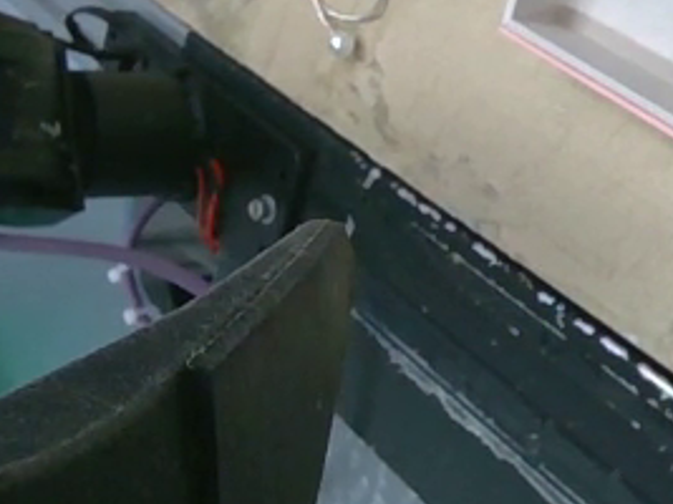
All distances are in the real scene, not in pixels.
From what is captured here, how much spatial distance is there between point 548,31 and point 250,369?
28.7 centimetres

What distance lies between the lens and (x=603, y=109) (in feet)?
1.25

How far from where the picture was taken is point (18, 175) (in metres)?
0.49

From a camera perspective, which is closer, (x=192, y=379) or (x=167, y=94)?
(x=192, y=379)

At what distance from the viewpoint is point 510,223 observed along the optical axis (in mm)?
423

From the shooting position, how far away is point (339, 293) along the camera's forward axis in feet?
0.48

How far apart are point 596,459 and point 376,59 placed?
19.7 centimetres

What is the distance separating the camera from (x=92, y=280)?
0.69 metres

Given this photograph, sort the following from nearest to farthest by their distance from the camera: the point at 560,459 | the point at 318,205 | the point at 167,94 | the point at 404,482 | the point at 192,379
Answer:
the point at 192,379, the point at 560,459, the point at 404,482, the point at 318,205, the point at 167,94

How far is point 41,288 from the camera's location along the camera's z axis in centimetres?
74.7

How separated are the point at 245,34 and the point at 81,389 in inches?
18.90

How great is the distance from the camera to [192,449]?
0.10 m

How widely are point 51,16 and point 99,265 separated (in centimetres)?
16.7

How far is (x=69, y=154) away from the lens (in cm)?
51.7

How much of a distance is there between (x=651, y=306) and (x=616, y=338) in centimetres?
2.0

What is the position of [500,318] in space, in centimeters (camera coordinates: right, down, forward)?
(6.4, 2.6, 42.7)

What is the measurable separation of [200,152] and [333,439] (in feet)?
0.52

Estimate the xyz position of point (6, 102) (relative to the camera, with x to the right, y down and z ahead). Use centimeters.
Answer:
(-13.3, -6.4, 48.9)

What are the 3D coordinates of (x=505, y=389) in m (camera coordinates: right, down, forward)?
(0.066, 0.053, 0.426)

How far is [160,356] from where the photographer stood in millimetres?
103

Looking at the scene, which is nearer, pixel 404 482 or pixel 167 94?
pixel 404 482

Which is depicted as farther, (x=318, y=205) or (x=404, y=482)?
(x=318, y=205)

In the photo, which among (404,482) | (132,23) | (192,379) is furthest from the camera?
(132,23)
